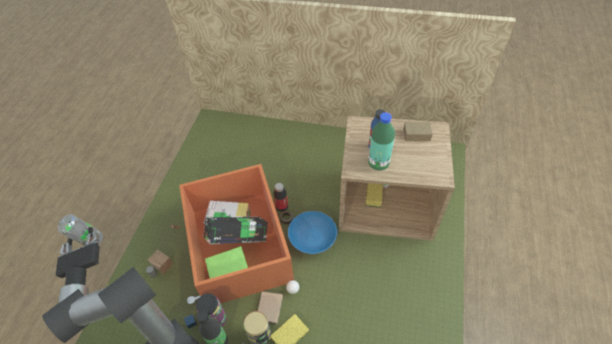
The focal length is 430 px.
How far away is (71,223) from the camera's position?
1.199 metres

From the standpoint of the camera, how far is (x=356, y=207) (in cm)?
162.1

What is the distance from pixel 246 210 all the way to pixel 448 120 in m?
0.875

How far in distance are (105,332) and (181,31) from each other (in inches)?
44.50

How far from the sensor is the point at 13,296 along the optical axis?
91.01 inches

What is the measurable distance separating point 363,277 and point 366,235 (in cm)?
16.4

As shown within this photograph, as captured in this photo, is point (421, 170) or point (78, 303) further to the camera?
point (421, 170)

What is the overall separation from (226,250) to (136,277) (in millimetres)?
516

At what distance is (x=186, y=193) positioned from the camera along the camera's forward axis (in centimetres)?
154.5

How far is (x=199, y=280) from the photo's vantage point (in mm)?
1324

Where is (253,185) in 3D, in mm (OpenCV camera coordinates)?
(-199, 50, 1627)

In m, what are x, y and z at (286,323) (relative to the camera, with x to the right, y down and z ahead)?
(-0.062, 0.476, 1.343)

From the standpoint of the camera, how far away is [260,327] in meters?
1.254

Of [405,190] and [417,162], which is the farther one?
[405,190]

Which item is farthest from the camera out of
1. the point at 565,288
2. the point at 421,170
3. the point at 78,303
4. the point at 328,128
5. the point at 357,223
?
the point at 565,288

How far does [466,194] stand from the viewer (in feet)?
8.618

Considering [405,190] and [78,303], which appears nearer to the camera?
[78,303]

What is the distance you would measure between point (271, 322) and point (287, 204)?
17.67 inches

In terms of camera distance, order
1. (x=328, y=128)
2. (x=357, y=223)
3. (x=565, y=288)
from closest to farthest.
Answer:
(x=357, y=223), (x=328, y=128), (x=565, y=288)

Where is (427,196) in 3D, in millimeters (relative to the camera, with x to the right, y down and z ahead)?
(459, 92, 1641)

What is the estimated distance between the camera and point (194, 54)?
5.777ft

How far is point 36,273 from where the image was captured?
239.1 cm

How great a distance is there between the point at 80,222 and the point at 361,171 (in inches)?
33.30
